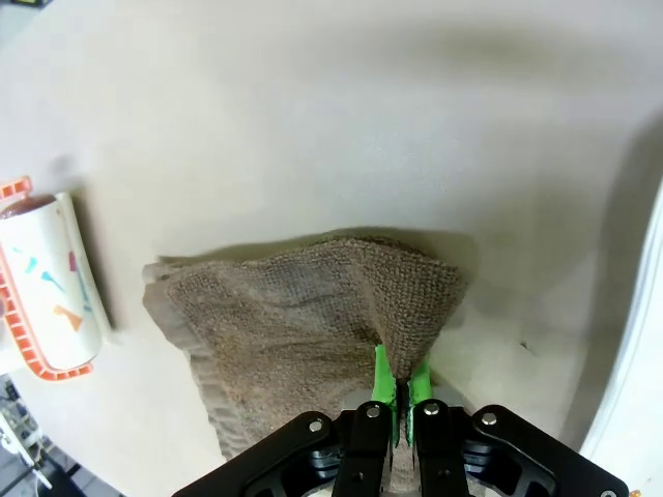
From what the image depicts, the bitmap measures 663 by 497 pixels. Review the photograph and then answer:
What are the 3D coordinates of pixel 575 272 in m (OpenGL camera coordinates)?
(0.089, -0.005, -0.115)

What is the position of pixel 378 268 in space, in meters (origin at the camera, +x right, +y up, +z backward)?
(0.018, -0.003, -0.128)

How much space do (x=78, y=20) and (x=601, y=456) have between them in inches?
14.50

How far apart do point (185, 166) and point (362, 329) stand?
10.4cm

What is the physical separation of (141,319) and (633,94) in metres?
0.266

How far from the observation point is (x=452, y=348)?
0.471ft

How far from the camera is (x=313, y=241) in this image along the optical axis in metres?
0.148

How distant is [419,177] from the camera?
0.125 m

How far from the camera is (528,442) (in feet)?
0.257

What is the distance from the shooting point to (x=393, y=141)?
4.88 inches

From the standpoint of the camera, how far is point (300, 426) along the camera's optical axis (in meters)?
0.096

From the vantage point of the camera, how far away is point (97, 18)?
0.147 metres

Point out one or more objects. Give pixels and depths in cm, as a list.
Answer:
- lint roller [52, 281]: 18.3 cm

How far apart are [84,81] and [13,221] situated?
0.088 m

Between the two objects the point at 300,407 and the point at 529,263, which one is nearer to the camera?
the point at 529,263

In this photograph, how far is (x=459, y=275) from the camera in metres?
0.124

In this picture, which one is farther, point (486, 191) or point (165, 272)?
point (165, 272)

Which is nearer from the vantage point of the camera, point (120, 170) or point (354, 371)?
point (354, 371)
